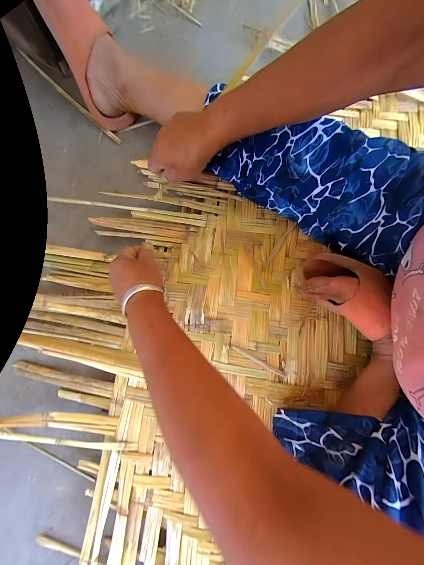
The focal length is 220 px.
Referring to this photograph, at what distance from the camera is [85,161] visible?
452 millimetres

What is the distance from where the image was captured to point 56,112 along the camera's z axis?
47.4 cm

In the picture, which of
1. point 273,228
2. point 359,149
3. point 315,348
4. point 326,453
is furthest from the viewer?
point 273,228

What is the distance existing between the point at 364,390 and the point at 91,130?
67.4cm

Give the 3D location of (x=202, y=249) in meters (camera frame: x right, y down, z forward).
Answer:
(-0.017, -0.058, 0.383)

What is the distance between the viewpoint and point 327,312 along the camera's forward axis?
37.5 centimetres

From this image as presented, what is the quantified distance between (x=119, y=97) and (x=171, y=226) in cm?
26.8

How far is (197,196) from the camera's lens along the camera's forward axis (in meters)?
0.41

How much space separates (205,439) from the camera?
147 mm

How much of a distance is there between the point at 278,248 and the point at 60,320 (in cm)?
38.7

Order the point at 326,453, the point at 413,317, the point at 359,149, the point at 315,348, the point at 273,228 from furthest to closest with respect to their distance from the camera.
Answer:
the point at 273,228 → the point at 315,348 → the point at 359,149 → the point at 326,453 → the point at 413,317

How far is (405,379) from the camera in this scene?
0.23m

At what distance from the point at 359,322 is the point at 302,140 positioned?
27.0 centimetres

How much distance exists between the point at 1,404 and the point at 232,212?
20.00 inches

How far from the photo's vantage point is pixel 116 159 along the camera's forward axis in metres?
0.45

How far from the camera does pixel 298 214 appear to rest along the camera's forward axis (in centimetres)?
35.6

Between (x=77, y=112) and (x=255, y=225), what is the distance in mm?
454

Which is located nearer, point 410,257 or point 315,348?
point 410,257

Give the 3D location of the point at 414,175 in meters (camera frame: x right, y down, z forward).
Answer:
(0.262, -0.138, 0.285)

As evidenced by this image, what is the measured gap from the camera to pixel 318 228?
37.4 centimetres

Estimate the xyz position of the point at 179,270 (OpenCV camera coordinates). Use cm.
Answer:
(-5.6, -2.1, 37.9)

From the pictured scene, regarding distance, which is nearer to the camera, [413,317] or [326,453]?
[413,317]
